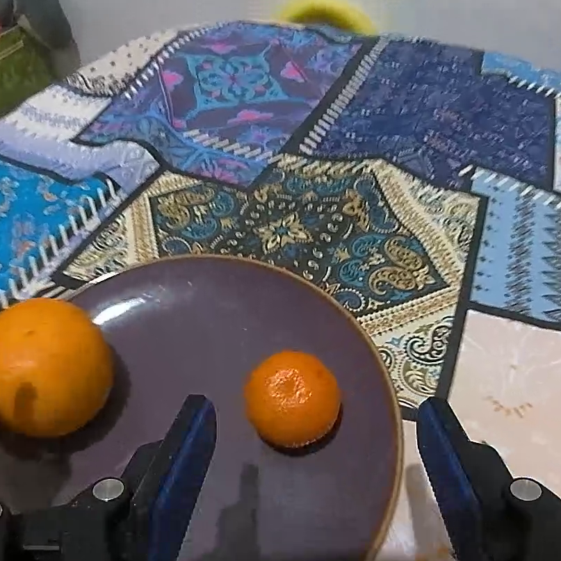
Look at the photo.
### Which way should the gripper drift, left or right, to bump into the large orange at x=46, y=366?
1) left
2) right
1

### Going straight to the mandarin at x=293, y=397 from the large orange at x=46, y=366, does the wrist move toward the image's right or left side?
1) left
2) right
2

